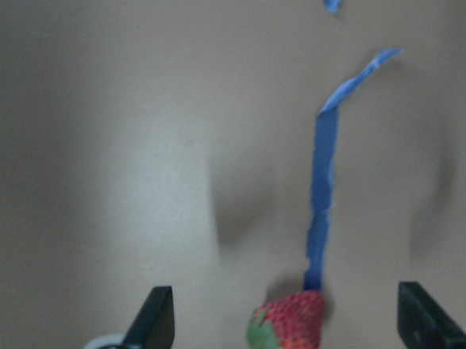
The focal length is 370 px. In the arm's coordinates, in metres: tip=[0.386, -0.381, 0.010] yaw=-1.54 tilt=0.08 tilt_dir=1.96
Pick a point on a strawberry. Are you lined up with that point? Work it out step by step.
Strawberry: at (286, 323)
Spot straight below the gripper: (283, 273)
Offset right in the image ≈ 0.002 m
Offset up in the image ≈ -0.013 m
Image right, in the arm's axes = (cos(yaw), sin(yaw)) = (cos(-1.54), sin(-1.54)) = (0.031, -1.000)
Image up, in the arm's axes = (-sin(yaw), cos(yaw)) = (1.000, 0.031)
Move = offset right × image right + offset up × image up = 0.002 × (0.031, -1.000) + (-0.013) × (1.000, 0.031) = (-0.013, -0.002) m
Goal = tip + move = (0.386, -0.381) + (-0.013, -0.002) = (0.373, -0.383) m
Length of the move = √((-0.013)² + (-0.002)²) = 0.013 m
Lined up (within 0.02 m)? 0.013 < 0.02, so yes
